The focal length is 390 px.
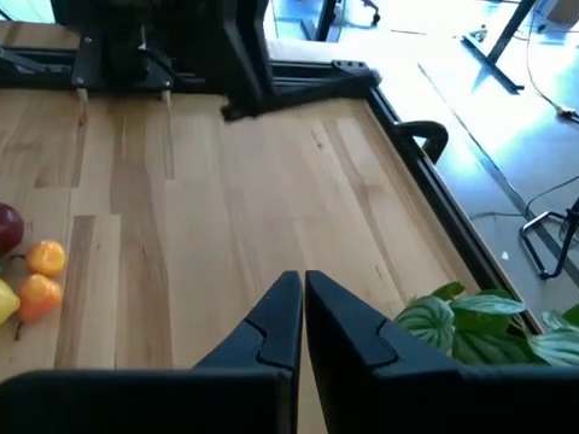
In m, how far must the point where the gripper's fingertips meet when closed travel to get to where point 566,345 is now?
0.225

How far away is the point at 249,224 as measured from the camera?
1.361 feet

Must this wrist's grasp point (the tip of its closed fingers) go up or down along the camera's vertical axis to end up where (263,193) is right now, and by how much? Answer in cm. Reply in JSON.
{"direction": "up", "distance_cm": 4.5}

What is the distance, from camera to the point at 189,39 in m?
0.223

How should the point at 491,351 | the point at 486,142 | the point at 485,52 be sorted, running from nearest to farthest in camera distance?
1. the point at 491,351
2. the point at 486,142
3. the point at 485,52

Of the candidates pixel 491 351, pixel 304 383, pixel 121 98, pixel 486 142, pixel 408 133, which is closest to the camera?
pixel 491 351

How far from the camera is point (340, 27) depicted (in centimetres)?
287.0

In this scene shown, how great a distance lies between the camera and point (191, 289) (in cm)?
35.1

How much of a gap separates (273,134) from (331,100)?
14.1cm

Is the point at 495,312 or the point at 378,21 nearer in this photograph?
the point at 495,312

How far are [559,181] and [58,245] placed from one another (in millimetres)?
2461

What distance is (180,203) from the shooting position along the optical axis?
41.5 centimetres

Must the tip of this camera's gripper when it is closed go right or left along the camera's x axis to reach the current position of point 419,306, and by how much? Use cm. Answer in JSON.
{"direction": "right", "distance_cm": 9.5}

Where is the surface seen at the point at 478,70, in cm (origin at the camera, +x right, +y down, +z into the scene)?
(135.9, -105.9, 286.8)

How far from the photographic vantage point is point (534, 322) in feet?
1.236

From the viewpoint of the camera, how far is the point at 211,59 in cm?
22.9

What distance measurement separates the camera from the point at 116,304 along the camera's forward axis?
0.327 metres

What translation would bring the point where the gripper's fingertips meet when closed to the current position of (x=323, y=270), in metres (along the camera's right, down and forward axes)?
(0.029, 0.036, 0.287)

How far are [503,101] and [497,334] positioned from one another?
9.159ft

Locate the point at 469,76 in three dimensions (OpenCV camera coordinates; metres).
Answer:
(1.260, -0.985, 2.783)

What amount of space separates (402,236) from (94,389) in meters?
0.442

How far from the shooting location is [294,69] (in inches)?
24.52

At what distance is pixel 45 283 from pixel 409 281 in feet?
1.106

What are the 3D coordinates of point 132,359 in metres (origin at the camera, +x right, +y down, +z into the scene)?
(-0.124, 0.113, 0.301)

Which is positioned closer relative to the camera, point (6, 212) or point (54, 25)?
point (6, 212)

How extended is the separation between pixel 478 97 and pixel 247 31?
9.031ft

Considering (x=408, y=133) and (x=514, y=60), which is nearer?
(x=408, y=133)
